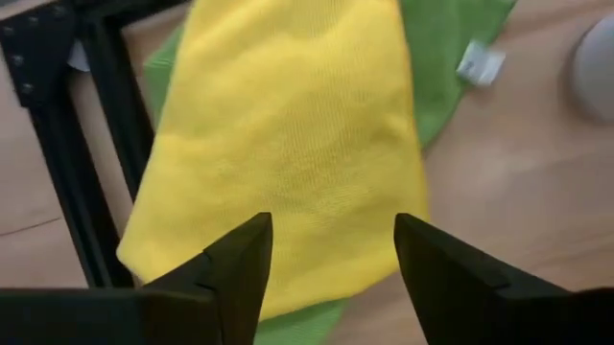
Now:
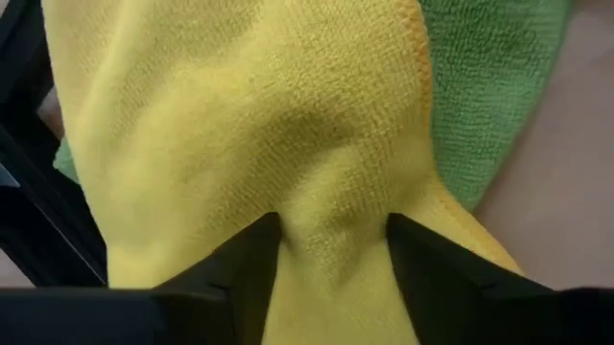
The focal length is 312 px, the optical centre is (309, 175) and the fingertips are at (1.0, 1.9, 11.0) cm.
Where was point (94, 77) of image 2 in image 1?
[221, 22]
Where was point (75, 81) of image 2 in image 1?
[204, 19]
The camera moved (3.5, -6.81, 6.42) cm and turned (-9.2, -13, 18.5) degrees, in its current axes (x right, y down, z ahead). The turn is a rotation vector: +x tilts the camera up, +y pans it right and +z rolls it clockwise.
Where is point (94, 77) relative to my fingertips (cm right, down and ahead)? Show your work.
Match in image 1: (221, 22)
Lens distortion: small
With the camera's turn undone = (221, 22) rotated by (9.2, 13, -18.5) degrees = (236, -7)
Parallax in x = 236 - 94 = 142 px
Pixels from centre = 236 - 309 = -73 px
Depth = (focal length · move right - pixels from centre · move ahead) / parallax = (312 · 3.5 - (-73) · 6.42) / 142 = (1092 - (-468.66)) / 142 = 1560.66 / 142 = 11.0 cm
Right of the camera = (x - centre x) · depth / focal length = (94 - 309) · 11.0 / 312 = -7.6 cm
Down from the camera = (y - centre y) · depth / focal length = (77 - 175) · 11.0 / 312 = -3.5 cm
Offset = (right, down, depth) - fingertips = (-7.6, -3.5, 11.0) - (1.0, 1.9, 11.0) = (-8.6, -5.4, 0.0) cm
Between the fingers? no
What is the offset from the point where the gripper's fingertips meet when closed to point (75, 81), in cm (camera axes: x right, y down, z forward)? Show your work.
Match in image 1: (204, 19)
Lens distortion: small
With the camera's turn undone = (204, 19) rotated by (9.2, 13, -18.5) degrees = (220, -3)
Parallax in x = 220 - 75 = 145 px
Pixels from centre = 220 - 309 = -89 px
Depth = (focal length · move right - pixels from centre · move ahead) / parallax = (312 · 3.5 - (-89) · 6.42) / 145 = (1092 - (-571.38)) / 145 = 1663.38 / 145 = 11.5 cm
Right of the camera ≈ -8.8 cm
Down from the camera ≈ -3.5 cm
Offset = (right, down, depth) - fingertips = (-8.8, -3.5, 11.5) - (1.0, 1.9, 11.0) = (-9.8, -5.4, 0.5) cm
Between the fingers? no
